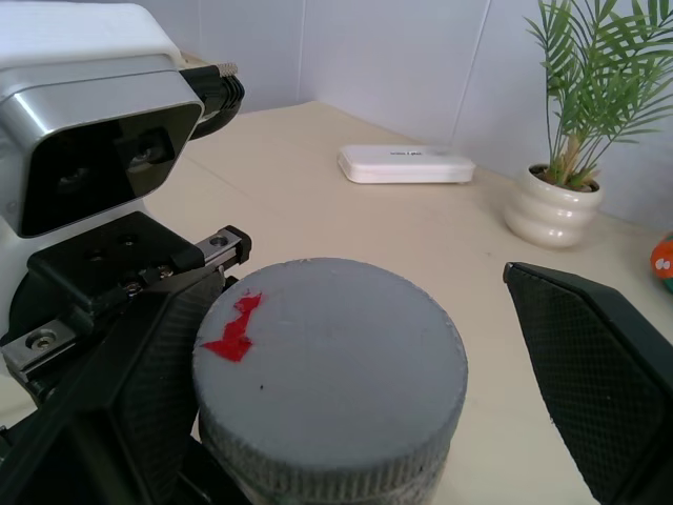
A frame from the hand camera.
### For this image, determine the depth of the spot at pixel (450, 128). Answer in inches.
Somewhere near 28.6 inches.

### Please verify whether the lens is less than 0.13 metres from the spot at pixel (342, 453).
yes

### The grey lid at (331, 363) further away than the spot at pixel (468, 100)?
no

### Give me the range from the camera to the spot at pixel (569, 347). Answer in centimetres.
The camera is 7.5 centimetres from the spot at pixel (569, 347).

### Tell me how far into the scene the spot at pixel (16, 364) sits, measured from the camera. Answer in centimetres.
It's 10.4 centimetres away.

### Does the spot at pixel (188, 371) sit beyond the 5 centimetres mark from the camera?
yes

